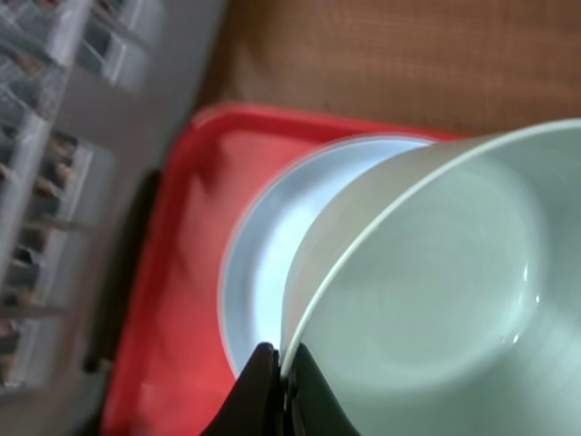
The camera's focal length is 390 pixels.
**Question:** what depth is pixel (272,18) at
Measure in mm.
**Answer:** 270 mm

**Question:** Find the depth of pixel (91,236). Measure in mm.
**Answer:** 233 mm

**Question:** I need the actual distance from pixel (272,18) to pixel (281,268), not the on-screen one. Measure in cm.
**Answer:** 17.1 cm

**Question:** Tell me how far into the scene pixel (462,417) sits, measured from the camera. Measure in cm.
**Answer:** 13.6 cm

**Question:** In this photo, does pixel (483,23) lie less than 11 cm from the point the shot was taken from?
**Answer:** No

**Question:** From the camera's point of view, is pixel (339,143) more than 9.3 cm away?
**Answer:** Yes

